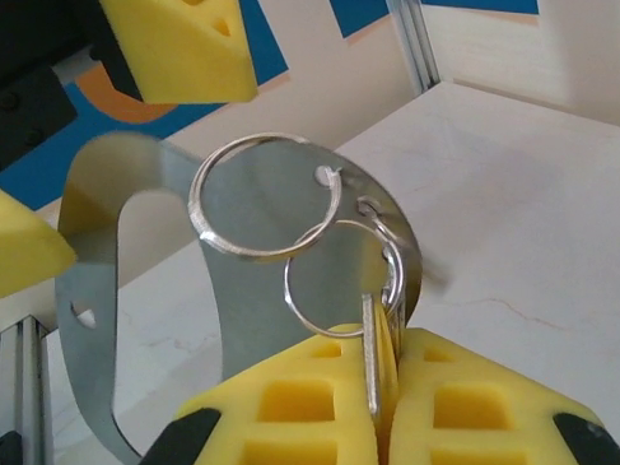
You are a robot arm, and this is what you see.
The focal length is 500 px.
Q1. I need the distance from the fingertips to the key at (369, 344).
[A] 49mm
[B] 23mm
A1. B

